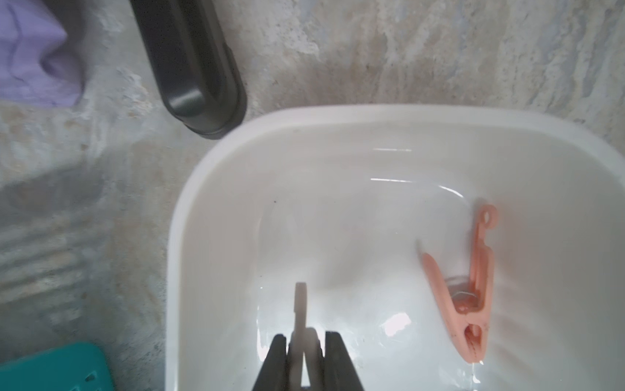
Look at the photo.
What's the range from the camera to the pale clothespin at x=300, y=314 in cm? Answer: 9.8 centimetres.
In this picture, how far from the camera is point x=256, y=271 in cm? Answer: 15.0 centimetres.
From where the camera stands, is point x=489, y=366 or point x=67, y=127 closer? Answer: Point x=489, y=366.
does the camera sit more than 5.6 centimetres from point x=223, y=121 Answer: Yes.
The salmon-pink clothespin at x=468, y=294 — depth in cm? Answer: 13.7 centimetres.
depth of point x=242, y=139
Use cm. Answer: 8.6 centimetres.
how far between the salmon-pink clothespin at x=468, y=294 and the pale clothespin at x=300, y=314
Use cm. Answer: 9.9 centimetres.
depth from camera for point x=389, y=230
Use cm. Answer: 14.5 centimetres.
